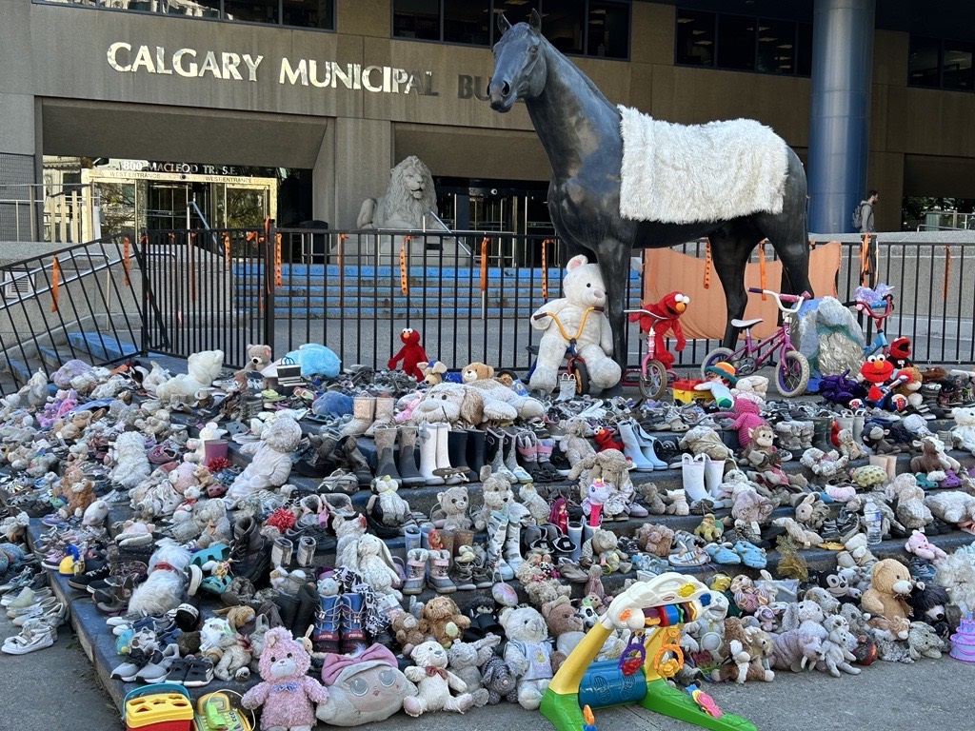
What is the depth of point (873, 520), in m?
5.38
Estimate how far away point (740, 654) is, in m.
4.32
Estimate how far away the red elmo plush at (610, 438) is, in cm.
563.7
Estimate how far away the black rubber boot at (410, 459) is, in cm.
518.0
